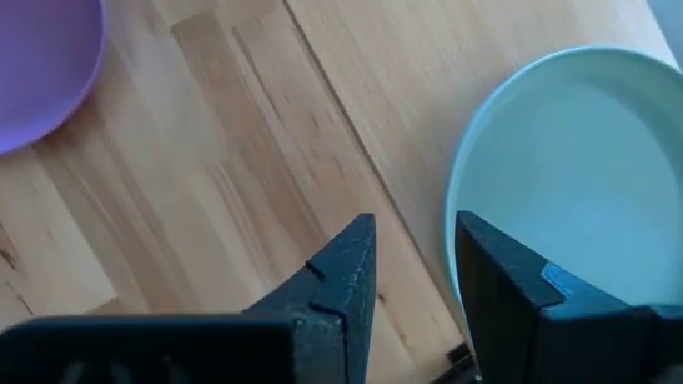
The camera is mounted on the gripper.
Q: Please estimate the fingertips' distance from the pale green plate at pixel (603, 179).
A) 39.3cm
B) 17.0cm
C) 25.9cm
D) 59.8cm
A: B) 17.0cm
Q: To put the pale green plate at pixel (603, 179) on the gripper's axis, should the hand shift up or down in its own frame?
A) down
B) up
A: A) down
